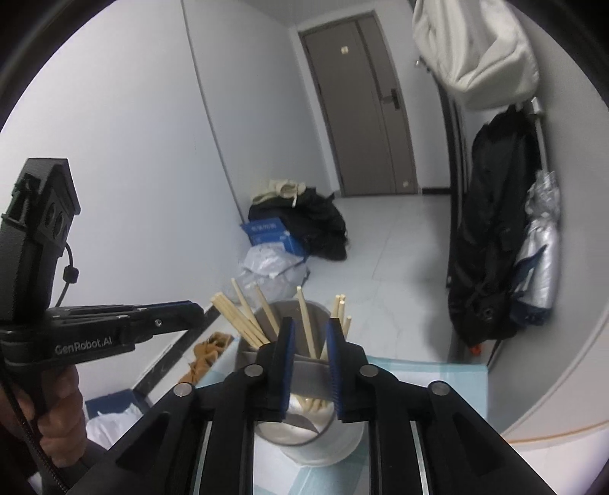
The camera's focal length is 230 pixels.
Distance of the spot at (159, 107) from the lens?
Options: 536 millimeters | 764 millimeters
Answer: 764 millimeters
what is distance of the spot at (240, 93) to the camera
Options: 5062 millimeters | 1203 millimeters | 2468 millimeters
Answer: 1203 millimeters
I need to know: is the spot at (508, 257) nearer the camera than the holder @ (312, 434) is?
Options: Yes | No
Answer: No
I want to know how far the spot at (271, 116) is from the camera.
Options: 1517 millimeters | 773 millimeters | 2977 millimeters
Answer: 1517 millimeters
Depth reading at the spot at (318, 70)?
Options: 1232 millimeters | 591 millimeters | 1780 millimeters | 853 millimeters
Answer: 1780 millimeters
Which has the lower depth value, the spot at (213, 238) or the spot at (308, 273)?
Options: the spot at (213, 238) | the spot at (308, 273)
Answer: the spot at (213, 238)
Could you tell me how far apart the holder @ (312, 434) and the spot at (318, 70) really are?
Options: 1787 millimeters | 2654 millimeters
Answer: 2654 millimeters
